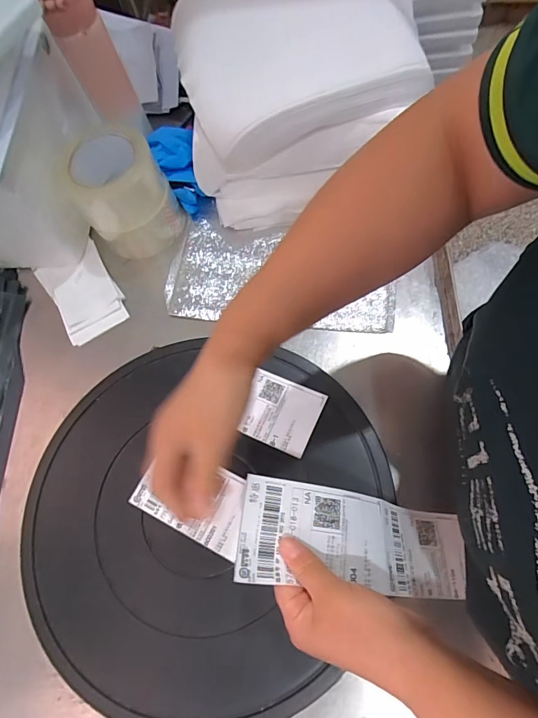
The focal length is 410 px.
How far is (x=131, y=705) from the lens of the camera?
371 mm

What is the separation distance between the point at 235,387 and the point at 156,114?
584 millimetres

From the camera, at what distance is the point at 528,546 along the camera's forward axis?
0.617 feet

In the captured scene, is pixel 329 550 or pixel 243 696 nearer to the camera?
pixel 329 550

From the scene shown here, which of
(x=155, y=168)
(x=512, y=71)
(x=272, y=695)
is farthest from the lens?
(x=155, y=168)

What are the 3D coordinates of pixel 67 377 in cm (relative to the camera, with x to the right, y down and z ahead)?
(-25.1, 2.5, 52.9)

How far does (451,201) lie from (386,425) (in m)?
0.269

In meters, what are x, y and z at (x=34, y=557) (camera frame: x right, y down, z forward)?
(-0.242, 0.207, 0.427)

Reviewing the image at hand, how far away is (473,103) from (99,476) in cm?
45.9

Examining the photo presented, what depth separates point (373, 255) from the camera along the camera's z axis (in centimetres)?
27.8

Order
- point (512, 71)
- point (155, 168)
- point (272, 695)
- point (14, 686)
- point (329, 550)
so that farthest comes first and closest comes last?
point (155, 168)
point (14, 686)
point (272, 695)
point (329, 550)
point (512, 71)

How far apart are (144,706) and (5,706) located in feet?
0.498

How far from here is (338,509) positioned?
0.328 m

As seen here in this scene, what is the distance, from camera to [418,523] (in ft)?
1.263

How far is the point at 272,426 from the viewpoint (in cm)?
45.1

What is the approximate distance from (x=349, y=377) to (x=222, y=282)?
208 millimetres

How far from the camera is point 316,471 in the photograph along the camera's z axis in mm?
428

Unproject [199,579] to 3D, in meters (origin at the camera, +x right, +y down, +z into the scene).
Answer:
(-0.069, 0.222, 0.405)

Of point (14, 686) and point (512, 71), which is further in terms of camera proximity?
point (14, 686)

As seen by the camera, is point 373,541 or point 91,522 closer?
point 373,541

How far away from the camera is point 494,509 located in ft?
0.722

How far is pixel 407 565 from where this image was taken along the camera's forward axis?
1.151 feet

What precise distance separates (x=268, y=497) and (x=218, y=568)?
14.7 centimetres
